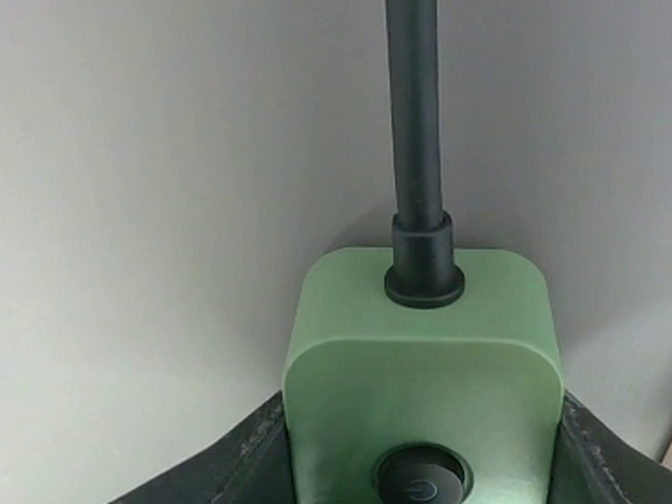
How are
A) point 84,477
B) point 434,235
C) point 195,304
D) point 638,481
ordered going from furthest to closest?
1. point 84,477
2. point 195,304
3. point 434,235
4. point 638,481

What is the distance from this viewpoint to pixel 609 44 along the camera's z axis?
115 mm

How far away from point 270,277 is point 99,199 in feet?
0.110

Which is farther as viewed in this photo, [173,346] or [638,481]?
[173,346]

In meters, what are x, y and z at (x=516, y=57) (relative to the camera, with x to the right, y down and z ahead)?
(0.030, -0.032, 0.117)

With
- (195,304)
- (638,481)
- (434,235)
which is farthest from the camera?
(195,304)

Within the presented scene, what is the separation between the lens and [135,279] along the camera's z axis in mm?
142

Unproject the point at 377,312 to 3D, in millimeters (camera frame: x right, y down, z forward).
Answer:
(7, 10, 116)

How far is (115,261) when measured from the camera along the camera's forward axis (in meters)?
0.140

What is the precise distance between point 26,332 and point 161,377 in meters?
0.028

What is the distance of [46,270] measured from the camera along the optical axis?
0.466ft

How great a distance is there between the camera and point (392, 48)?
0.334 feet

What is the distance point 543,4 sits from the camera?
0.113m

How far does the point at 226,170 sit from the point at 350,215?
0.023 m

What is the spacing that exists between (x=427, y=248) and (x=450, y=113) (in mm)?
26

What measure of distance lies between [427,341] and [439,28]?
50 mm

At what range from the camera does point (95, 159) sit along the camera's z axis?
0.131 meters

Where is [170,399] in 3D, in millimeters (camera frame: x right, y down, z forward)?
(-35, 32, 155)

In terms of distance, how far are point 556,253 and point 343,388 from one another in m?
0.050

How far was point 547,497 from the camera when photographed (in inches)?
4.74

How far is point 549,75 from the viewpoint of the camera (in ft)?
0.386

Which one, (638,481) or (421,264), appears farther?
(421,264)

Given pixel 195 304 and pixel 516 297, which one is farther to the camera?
pixel 195 304
